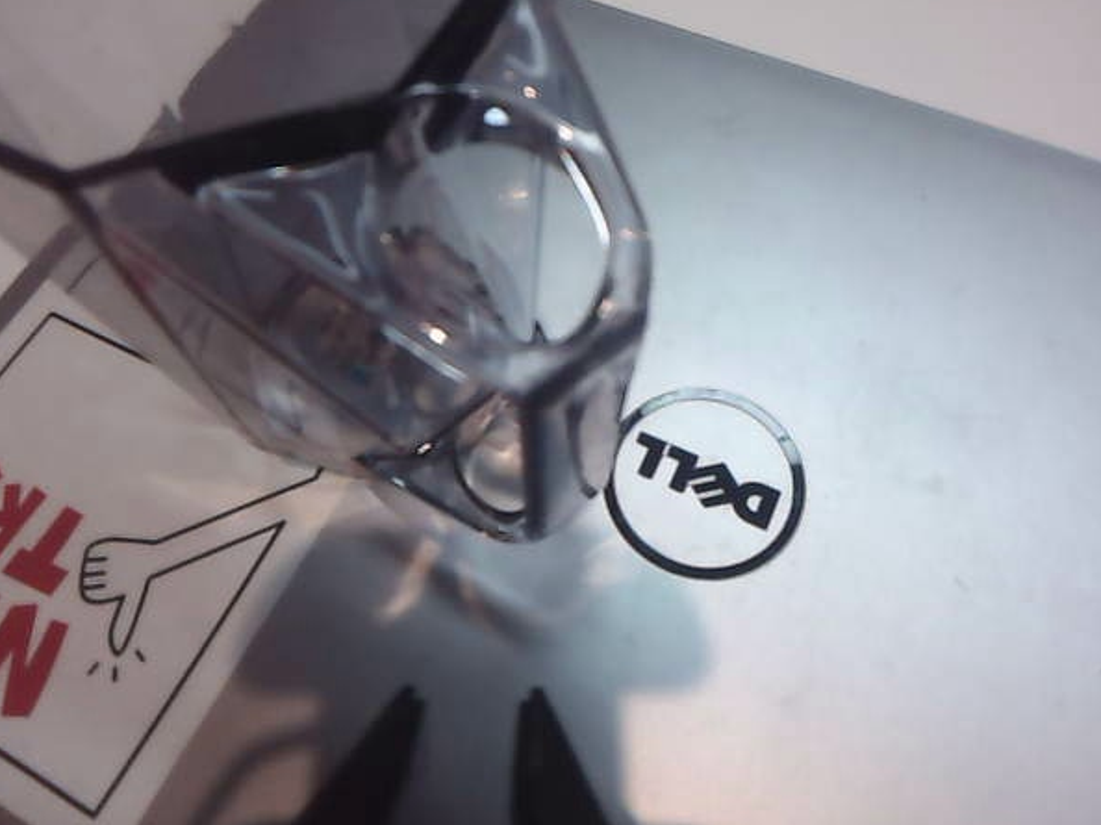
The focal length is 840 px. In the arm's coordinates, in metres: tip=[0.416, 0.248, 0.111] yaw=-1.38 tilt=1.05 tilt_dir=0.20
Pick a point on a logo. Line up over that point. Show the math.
Logo: at (705, 482)
Going straight down, the gripper lands at: (508, 766)
Offset right in the picture ≈ 0.038 m
Offset up in the picture ≈ 0.053 m
Picture right, in the arm's axes = (cos(yaw), sin(yaw)) = (cos(-1.38), sin(-1.38)) = (0.190, -0.982)
Picture up, in the arm's axes = (-sin(yaw), cos(yaw)) = (0.982, 0.190)
Move = offset right × picture right + offset up × picture up = 0.038 × (0.190, -0.982) + 0.053 × (0.982, 0.190) = (0.059, -0.027) m
New position = tip + move = (0.416, 0.248) + (0.059, -0.027) = (0.475, 0.221) m
Length of the move = √(0.059² + (-0.027)²) = 0.065 m
Lined up before moving (within 0.02 m)? 0.065 ≥ 0.02, so no
